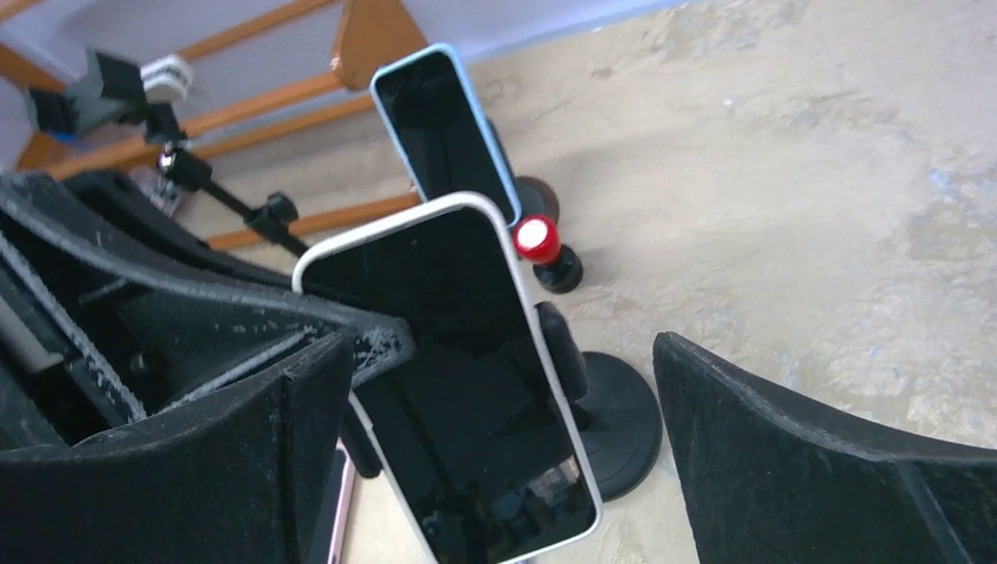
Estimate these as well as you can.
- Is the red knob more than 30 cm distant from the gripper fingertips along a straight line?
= No
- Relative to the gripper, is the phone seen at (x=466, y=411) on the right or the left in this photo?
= left
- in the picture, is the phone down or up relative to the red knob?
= down
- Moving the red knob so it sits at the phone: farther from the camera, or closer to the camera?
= closer
